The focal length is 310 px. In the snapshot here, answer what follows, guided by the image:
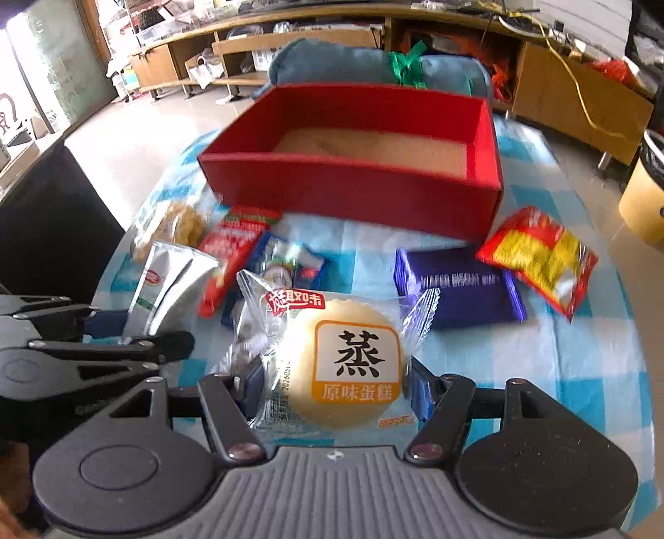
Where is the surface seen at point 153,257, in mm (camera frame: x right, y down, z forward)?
(-128, -21, 189)

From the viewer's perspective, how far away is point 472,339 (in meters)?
0.21

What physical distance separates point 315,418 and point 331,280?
162 millimetres

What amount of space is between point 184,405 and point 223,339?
16.6cm

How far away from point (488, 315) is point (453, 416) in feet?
0.54

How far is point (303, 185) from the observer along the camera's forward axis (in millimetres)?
262

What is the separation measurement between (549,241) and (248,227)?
0.875ft

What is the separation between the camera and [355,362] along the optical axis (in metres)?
0.10

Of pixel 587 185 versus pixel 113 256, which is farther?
pixel 587 185

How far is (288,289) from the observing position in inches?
4.52

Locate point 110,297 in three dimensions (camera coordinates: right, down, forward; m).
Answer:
(-0.254, 0.011, 0.282)

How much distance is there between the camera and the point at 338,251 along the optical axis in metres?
0.27

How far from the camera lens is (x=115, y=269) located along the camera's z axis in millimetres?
305

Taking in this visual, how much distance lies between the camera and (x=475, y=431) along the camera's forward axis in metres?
0.18

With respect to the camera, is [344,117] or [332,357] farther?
[344,117]

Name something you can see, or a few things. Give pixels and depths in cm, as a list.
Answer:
- checked desk (581, 373): 18.4 cm
- purple wafer pack (457, 286): 22.3 cm
- red-yellow packet (540, 257): 20.2 cm
- steamed cake (340, 365): 10.1 cm

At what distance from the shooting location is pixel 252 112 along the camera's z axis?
0.33m

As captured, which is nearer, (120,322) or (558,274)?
(120,322)
